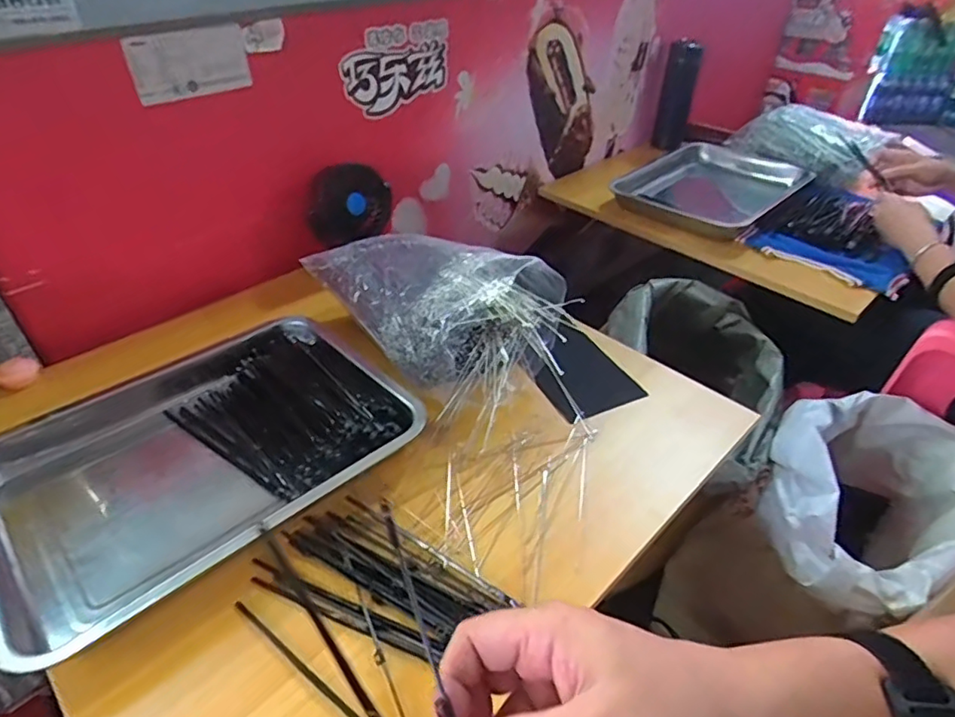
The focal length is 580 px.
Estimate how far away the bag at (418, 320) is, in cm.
64.0
